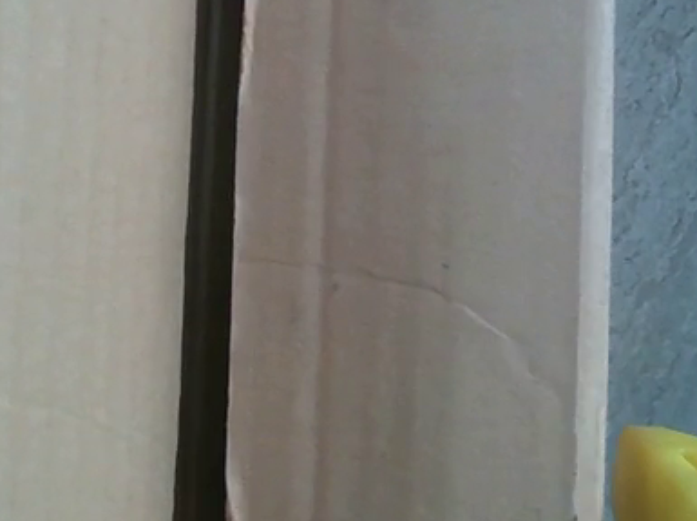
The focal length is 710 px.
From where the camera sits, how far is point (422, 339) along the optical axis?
0.224 ft

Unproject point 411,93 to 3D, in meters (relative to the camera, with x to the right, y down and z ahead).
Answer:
(0.006, -0.016, 0.068)

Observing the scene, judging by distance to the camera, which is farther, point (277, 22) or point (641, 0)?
point (641, 0)

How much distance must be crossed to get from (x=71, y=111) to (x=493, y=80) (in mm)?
37

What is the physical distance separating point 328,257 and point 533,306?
0.80 inches

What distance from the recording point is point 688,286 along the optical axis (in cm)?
16.0

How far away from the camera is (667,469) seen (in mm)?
77

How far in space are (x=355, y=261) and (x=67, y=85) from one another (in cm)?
3.0

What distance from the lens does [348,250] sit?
0.070 meters

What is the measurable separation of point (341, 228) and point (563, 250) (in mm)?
21

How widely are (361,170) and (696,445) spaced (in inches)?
2.04

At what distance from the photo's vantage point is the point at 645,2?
160 millimetres

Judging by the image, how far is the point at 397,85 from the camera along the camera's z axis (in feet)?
0.223

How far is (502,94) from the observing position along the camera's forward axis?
0.066m

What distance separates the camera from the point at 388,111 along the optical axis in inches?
2.69

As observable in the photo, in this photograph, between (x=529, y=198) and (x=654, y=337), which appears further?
(x=654, y=337)

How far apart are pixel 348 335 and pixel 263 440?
1.3 cm

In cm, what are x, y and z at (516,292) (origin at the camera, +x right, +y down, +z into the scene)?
(1.6, 0.3, 6.7)

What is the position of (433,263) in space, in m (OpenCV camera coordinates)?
(0.008, 0.000, 0.068)

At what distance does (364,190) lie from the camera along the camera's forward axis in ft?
0.227

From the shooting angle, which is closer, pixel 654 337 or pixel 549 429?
pixel 549 429
